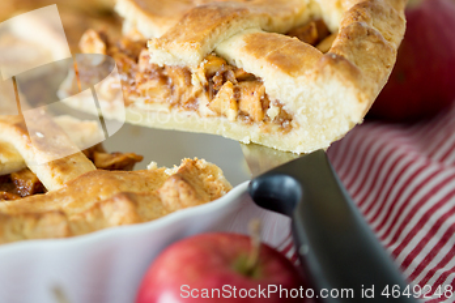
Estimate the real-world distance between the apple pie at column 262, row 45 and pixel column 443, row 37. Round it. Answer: 5 in
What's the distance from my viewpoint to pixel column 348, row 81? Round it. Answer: 11 in
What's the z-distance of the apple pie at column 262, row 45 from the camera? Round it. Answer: 12 in
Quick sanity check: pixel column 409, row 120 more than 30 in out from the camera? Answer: no
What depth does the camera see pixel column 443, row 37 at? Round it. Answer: 16 in
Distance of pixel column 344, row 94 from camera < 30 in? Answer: yes
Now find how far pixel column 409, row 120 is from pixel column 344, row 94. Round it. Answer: 5 in
